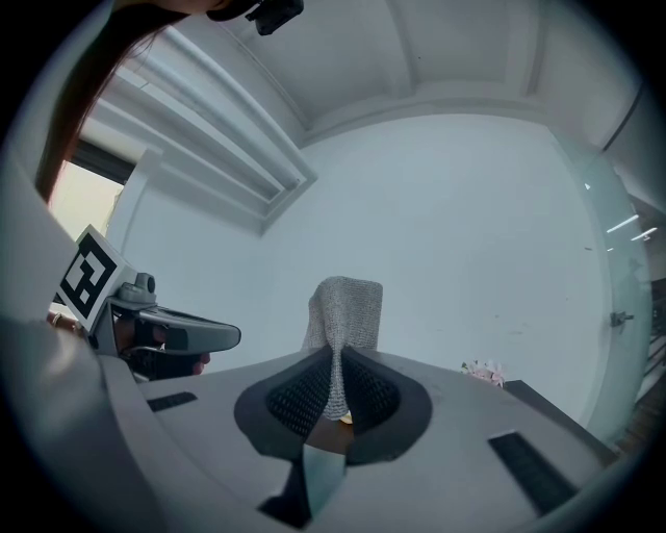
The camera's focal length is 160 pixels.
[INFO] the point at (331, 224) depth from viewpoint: 1023 millimeters
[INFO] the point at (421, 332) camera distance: 676 millimeters
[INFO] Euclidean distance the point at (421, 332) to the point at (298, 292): 765 millimeters
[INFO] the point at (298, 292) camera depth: 1026 millimeters
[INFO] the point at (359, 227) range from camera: 928 millimeters
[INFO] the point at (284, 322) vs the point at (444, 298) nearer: The point at (444, 298)
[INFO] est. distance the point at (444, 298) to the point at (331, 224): 787 millimeters
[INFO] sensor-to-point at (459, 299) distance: 634 millimeters
